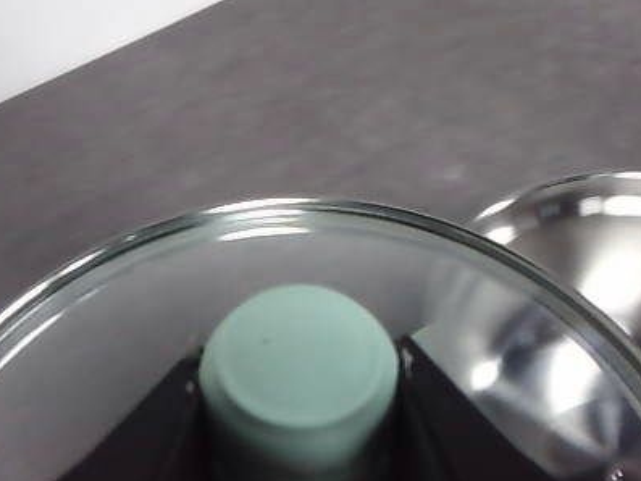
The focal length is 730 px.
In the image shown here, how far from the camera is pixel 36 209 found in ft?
1.602

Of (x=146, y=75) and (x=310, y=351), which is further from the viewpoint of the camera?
(x=146, y=75)

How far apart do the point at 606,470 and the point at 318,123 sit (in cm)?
40.0

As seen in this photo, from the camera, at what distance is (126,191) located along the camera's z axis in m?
0.495

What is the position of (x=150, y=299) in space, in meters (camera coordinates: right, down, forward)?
(-0.041, 0.014, 0.178)

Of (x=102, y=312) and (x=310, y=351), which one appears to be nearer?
(x=310, y=351)

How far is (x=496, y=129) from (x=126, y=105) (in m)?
0.276

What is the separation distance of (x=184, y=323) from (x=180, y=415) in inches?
3.27

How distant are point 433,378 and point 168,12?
1.858ft

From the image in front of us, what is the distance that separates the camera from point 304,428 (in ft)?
0.318

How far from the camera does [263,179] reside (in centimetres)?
49.7

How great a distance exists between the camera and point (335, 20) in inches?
24.11

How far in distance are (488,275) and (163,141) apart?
386mm

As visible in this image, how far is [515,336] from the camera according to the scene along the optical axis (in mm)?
177

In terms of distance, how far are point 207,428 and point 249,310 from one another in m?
0.018

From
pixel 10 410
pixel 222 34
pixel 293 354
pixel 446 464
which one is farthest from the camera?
pixel 222 34

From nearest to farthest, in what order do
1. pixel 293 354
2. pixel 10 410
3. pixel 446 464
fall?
1. pixel 446 464
2. pixel 293 354
3. pixel 10 410

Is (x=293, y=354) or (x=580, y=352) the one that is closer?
(x=293, y=354)

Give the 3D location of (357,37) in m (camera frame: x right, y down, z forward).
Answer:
(0.031, -0.167, 0.594)

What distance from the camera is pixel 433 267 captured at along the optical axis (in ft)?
0.601

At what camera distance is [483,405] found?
0.175 meters

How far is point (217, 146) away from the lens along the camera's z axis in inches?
20.49

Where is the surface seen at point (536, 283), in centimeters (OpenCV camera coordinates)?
(5.1, 1.0, 17.7)
